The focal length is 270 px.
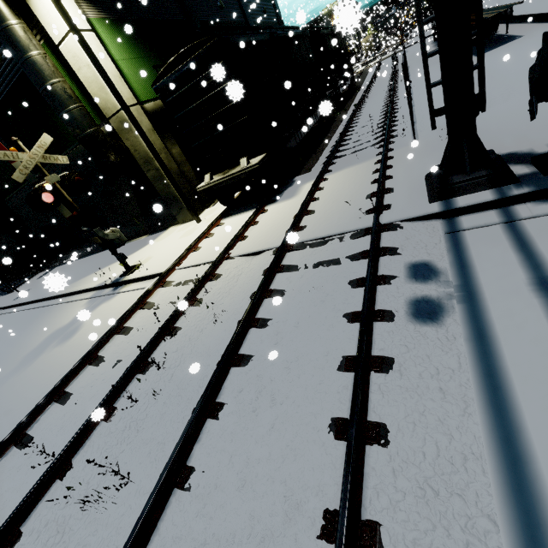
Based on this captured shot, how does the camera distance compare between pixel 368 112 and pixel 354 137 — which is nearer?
pixel 354 137

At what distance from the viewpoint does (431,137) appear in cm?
808

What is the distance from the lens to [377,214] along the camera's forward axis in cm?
554

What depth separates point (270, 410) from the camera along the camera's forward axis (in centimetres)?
341

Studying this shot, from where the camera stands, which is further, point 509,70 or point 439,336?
point 509,70

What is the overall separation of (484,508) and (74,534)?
4459mm

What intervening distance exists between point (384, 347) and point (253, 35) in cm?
1150

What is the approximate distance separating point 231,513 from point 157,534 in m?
0.87

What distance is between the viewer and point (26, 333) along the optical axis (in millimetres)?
11227

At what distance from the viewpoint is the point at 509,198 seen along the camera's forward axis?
4539 mm

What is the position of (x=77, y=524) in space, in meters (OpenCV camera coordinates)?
(-2.49, 3.17, 3.47)

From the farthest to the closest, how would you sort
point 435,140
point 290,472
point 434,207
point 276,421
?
point 435,140
point 434,207
point 276,421
point 290,472

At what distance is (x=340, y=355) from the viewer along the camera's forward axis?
11.7 feet

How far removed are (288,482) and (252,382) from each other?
136cm

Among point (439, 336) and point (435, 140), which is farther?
point (435, 140)

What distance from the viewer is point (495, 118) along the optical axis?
7160 mm

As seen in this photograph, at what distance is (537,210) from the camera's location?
14.0 feet

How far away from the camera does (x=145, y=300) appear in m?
7.77

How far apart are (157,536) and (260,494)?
1.20 meters

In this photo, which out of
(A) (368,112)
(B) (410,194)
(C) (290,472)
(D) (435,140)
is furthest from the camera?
(A) (368,112)

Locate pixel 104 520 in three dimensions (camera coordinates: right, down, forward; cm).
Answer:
(-200, 292, 325)

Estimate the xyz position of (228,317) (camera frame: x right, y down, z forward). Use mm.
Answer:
(-905, 854, 5410)

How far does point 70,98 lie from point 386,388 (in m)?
13.2
